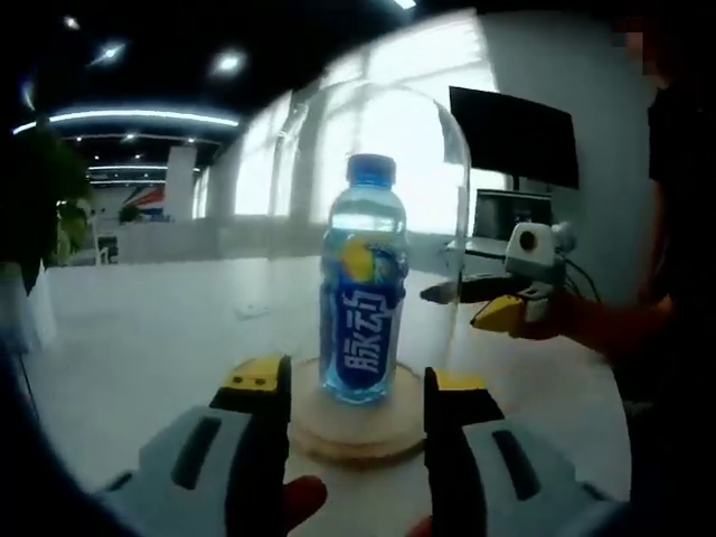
nearer the camera? pixel (x=220, y=264) or pixel (x=374, y=358) Pixel (x=374, y=358)
What is the Euclidean distance between pixel (x=393, y=302) and pixel (x=376, y=77)? Approx. 229.4 cm
What's the difference between how far pixel (x=540, y=228) is and how far pixel (x=379, y=309) is from the camera? Approx. 5.6 cm
What's the camera-distance offset of pixel (x=376, y=77) beyond pixel (x=393, y=302)? Approx. 153.0 cm
